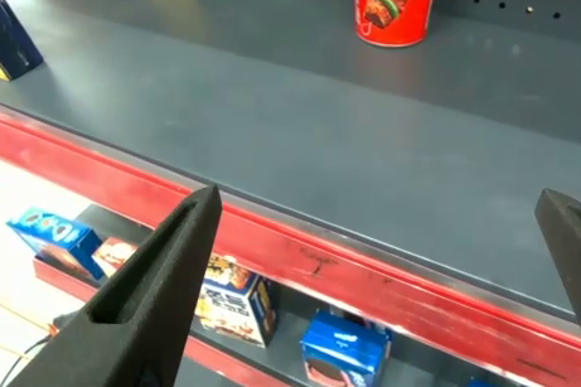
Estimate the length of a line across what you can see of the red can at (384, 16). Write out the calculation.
Real size ≈ 6.7 cm
Endpoints: (356, 16), (429, 16)
Apparent size = 429 − 356 = 73 px
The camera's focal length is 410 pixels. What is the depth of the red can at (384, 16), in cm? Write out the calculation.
Distance = focal length × real size / apparent size = 410 × 6.7 / 73 = 37.6 cm
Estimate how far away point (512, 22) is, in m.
0.401
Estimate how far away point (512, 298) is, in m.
0.227
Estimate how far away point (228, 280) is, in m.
0.487
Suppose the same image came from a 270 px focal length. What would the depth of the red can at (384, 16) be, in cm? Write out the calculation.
Distance = focal length × real size / apparent size = 270 × 6.7 / 73 = 24.8 cm
